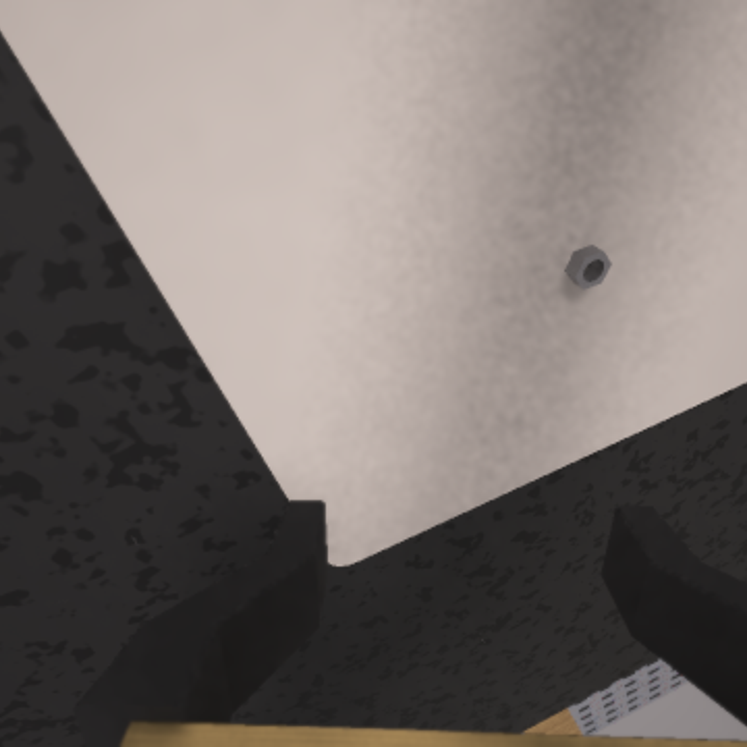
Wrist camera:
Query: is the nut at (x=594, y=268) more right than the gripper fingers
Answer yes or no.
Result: yes
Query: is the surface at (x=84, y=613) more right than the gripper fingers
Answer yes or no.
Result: no
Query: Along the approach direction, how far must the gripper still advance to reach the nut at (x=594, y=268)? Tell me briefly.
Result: 0.092 meters ahead.
